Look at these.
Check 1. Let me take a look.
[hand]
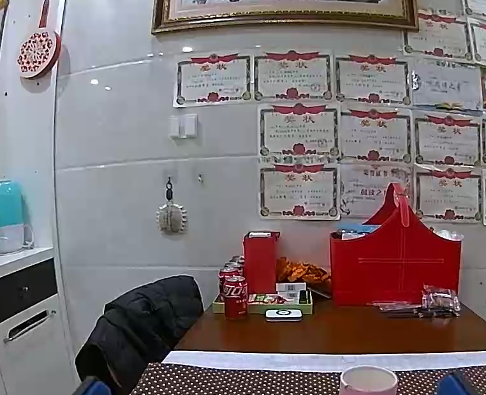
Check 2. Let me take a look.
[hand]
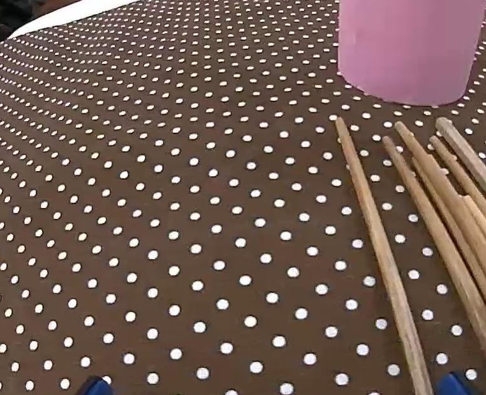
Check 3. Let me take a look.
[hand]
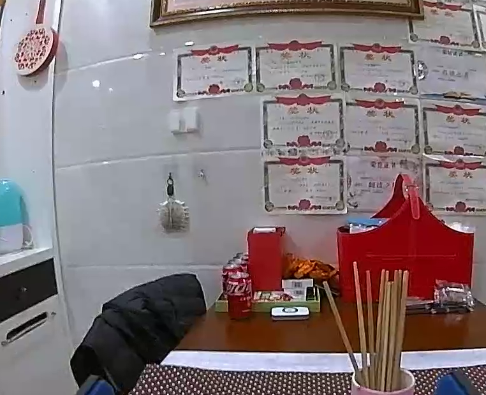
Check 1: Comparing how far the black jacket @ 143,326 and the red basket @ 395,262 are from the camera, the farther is the red basket.
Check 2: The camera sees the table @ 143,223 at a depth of sixteen centimetres.
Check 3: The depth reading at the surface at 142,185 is one hundred thirty-eight centimetres.
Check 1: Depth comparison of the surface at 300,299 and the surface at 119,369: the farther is the surface at 300,299.
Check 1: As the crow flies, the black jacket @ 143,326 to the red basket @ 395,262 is seventy-four centimetres.
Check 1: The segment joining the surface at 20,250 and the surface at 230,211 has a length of eighty-six centimetres.
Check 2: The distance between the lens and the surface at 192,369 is twelve centimetres.
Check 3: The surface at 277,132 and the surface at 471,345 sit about eighty-nine centimetres from each other.
